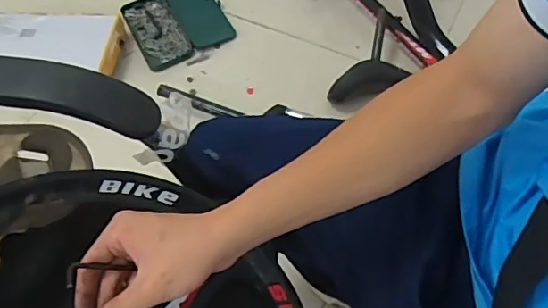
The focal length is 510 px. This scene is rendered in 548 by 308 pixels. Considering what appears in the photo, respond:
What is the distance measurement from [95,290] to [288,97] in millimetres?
864

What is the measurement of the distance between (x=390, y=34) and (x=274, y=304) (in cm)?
86.8

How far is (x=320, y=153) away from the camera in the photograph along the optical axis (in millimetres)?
416

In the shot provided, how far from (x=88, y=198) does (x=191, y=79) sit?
2.585 ft

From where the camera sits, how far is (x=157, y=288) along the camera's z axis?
388 millimetres

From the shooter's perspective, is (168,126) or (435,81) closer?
(435,81)

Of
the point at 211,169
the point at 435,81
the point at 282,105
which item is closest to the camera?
the point at 435,81

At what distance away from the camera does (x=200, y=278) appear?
39.7cm

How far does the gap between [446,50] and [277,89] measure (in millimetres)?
417

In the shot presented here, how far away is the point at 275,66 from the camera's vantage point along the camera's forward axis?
126.5cm

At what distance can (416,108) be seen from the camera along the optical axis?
38.8 centimetres

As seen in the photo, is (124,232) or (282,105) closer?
(124,232)

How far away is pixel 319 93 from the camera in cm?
122.4

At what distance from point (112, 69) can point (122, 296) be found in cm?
91.8

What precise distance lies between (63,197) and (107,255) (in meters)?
0.100

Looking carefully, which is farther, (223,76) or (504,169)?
(223,76)

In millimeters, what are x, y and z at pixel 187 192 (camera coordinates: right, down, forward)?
(-88, 38, 522)

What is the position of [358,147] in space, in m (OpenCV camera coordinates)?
(0.066, -0.006, 0.402)

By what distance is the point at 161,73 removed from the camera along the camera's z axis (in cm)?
124.6

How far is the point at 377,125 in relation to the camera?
39.7cm

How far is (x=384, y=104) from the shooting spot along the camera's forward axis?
1.308 ft

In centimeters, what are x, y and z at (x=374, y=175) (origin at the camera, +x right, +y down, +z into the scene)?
(8.0, 1.6, 41.3)

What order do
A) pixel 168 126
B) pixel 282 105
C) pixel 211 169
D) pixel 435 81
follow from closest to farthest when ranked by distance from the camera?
pixel 435 81 → pixel 168 126 → pixel 211 169 → pixel 282 105
